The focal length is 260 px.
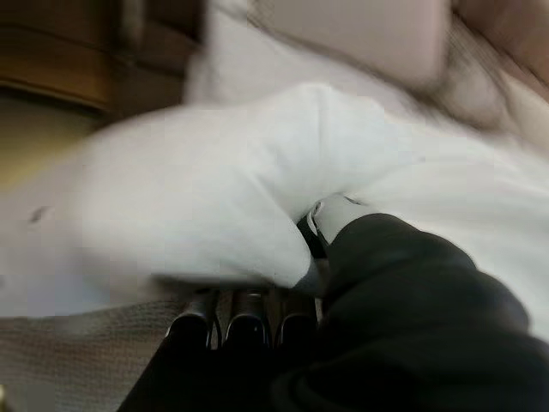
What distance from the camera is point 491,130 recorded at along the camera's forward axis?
84.9cm

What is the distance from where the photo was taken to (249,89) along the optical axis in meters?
0.431

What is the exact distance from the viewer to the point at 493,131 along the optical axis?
33.58 inches

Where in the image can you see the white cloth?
(215, 207)

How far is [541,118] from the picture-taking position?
0.897m

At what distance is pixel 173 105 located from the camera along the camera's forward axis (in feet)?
1.961
